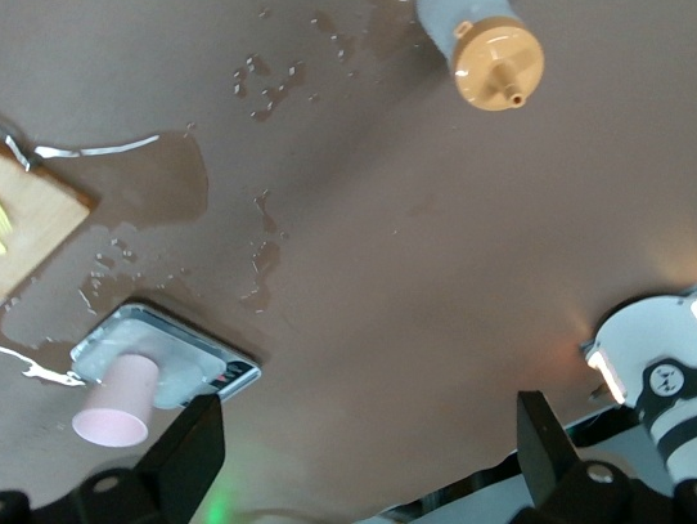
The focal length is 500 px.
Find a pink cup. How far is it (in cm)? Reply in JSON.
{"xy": [113, 420], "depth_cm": 54.6}
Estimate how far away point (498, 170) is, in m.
0.534
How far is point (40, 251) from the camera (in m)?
0.529
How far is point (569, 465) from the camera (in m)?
0.112
